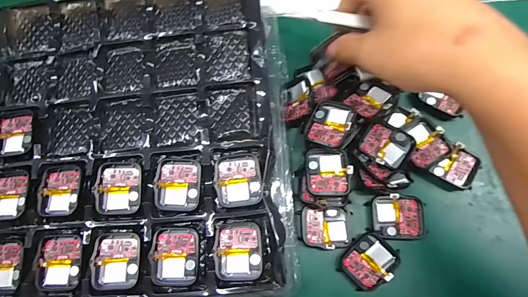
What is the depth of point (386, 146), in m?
0.26
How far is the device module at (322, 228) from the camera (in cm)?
26.7
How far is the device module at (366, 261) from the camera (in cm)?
25.7
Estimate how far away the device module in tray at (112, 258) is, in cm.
23.6
